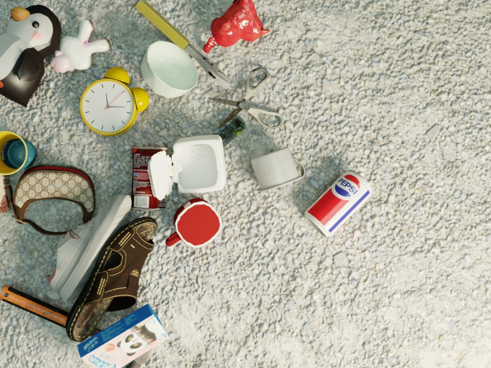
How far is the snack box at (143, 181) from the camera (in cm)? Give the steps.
Edge pixels: (149, 147), (147, 209)
Real size across the view: about 12.1 cm
Apparent size = sqrt((149 - 147)^2 + (209 - 147)^2) = 62 px
Focal length: about 520 px
Depth = focal length * real size / apparent size = 520 * 12.1 / 62 = 101.5 cm
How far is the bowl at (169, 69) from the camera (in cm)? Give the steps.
Edge pixels: (140, 69), (197, 69)
Real size across the view: about 11.0 cm
Apparent size = 197 - 140 = 57 px
Depth = focal length * real size / apparent size = 520 * 11.0 / 57 = 100.4 cm
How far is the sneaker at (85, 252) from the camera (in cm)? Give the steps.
Edge pixels: (128, 195), (64, 302)
Real size across the view: about 23.9 cm
Apparent size = sqrt((128 - 64)^2 + (302 - 195)^2) = 125 px
Depth = focal length * real size / apparent size = 520 * 23.9 / 125 = 99.4 cm
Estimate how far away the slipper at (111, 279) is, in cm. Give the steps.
Edge pixels: (147, 216), (84, 340)
Real size across the view: about 26.0 cm
Apparent size = sqrt((147 - 84)^2 + (340 - 216)^2) = 139 px
Depth = focal length * real size / apparent size = 520 * 26.0 / 139 = 97.3 cm
